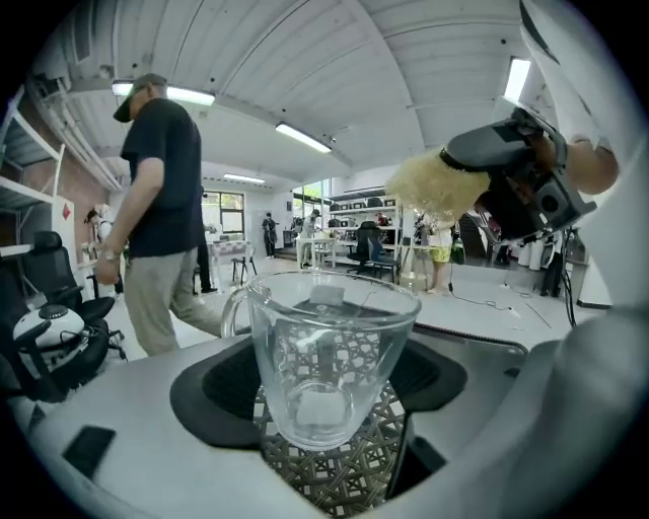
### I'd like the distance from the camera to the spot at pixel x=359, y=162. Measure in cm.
361.7 centimetres

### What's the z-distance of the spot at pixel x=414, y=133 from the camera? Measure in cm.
216.1 centimetres

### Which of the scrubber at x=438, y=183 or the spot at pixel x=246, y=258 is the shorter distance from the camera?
the scrubber at x=438, y=183

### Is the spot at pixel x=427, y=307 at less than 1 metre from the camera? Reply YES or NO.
NO

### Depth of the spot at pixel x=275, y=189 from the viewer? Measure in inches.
211.9 inches

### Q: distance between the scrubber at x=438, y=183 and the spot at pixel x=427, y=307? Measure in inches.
83.2 inches

